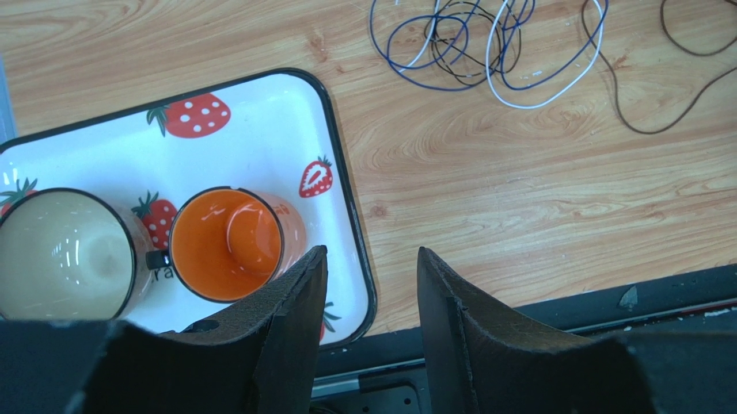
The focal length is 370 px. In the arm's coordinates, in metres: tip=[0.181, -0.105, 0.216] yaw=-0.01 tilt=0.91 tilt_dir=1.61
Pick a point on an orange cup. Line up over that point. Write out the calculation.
Orange cup: pixel (239, 234)
Where the gripper would land: (386, 237)
Gap right in the picture ≈ -0.141 m
Gap up in the picture ≈ 0.002 m
Picture right, in the arm's axes = (cos(yaw), sin(yaw)) = (cos(-0.01), sin(-0.01)) = (1.000, -0.010)
Picture up, in the arm's axes = (-sin(yaw), cos(yaw)) = (0.010, 1.000)
Move = gap right × picture right + gap up × picture up = -0.141 × (1.000, -0.010) + 0.002 × (0.010, 1.000) = (-0.141, 0.003) m
Goal = tip + move = (0.181, -0.105) + (-0.141, 0.003) = (0.040, -0.102) m
Length of the move = √((-0.141)² + 0.003²) = 0.141 m
Lined up to begin with (within 0.02 m)? 0.141 ≥ 0.02, so no
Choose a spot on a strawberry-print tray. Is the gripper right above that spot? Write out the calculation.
Strawberry-print tray: pixel (244, 133)
Where the gripper would land: (386, 237)
Gap right in the picture ≈ -0.139 m
Gap up in the picture ≈ 0.100 m
Picture right, in the arm's axes = (cos(yaw), sin(yaw)) = (cos(-0.01), sin(-0.01)) = (1.000, -0.010)
Picture up, in the arm's axes = (-sin(yaw), cos(yaw)) = (0.010, 1.000)
Move = gap right × picture right + gap up × picture up = -0.139 × (1.000, -0.010) + 0.100 × (0.010, 1.000) = (-0.138, 0.101) m
Goal = tip + move = (0.181, -0.105) + (-0.138, 0.101) = (0.043, -0.004) m
Length of the move = √((-0.138)² + 0.101²) = 0.171 m
Lined up (within 0.02 m)? 0.171 ≥ 0.02, so no
